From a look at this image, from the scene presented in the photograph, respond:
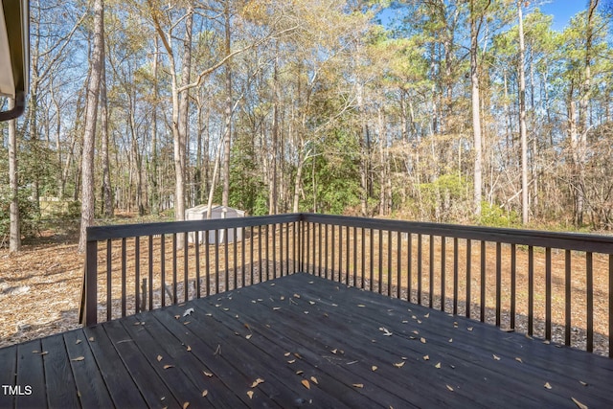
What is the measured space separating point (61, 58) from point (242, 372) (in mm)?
15200

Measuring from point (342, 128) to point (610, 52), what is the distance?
29.2 feet

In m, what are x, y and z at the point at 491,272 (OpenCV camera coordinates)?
(4.05, 1.49, 6.61)

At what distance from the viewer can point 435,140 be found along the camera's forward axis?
1009 centimetres

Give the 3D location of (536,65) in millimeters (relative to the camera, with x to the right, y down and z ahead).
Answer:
(10094, -6086, 13258)

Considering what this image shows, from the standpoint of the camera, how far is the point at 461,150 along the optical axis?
428 inches

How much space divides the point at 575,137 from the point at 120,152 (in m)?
24.3

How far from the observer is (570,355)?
2076 millimetres

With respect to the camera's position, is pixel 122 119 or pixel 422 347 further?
pixel 122 119

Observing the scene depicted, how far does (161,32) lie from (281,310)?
21.5ft

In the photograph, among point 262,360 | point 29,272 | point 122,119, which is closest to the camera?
point 262,360

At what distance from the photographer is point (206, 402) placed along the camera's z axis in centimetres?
158

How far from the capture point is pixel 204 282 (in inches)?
229

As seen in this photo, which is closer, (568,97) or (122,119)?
(568,97)

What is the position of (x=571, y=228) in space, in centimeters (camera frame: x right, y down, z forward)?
(767, 69, 876)

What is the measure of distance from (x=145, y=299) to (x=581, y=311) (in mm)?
5908

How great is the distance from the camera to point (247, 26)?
7734 mm

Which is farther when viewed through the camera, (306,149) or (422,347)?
(306,149)

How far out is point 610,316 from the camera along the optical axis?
2088 millimetres

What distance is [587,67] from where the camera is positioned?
977cm

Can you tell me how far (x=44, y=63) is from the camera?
36.7 ft

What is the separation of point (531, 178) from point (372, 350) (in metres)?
13.0

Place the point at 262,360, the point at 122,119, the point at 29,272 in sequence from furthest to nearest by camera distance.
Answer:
the point at 122,119, the point at 29,272, the point at 262,360
